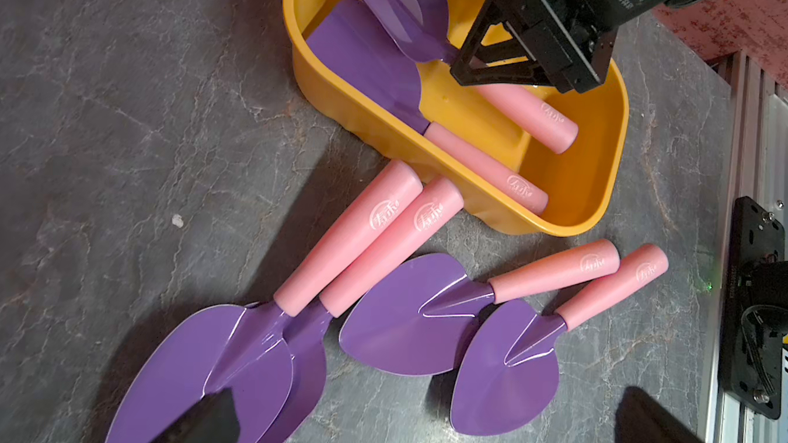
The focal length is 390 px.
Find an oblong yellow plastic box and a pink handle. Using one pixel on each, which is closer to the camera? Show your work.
Oblong yellow plastic box: at (576, 175), depth ≈ 30.6 cm
Pink handle: at (386, 197), depth ≈ 22.5 cm
Compare the depths: 22.5 < 30.6
Closer: pink handle
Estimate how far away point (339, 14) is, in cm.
27.1
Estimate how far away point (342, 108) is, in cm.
24.3
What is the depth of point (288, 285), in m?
0.22
